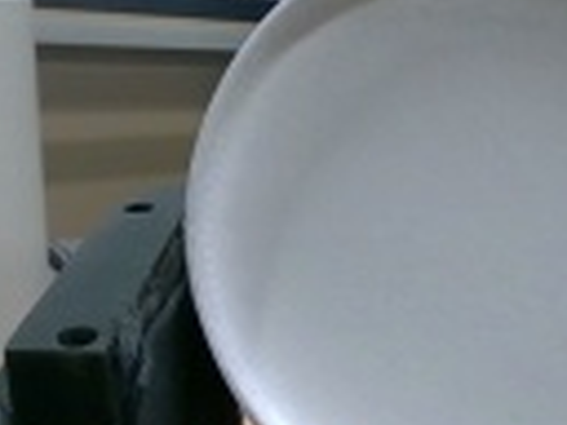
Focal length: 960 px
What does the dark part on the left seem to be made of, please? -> It seems to be made of dark plastic or painted metal.
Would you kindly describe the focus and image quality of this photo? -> The photo is rather soft and low in resolution, with a blurry background.
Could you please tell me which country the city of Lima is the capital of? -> Peru
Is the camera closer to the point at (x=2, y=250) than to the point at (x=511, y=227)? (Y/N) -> N
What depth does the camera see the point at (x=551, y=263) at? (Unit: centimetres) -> roughly 8.6 cm
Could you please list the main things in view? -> There is a large round whitish object like a plate, a dark block-like part with holes in it, and some pale, blurry structures behind.
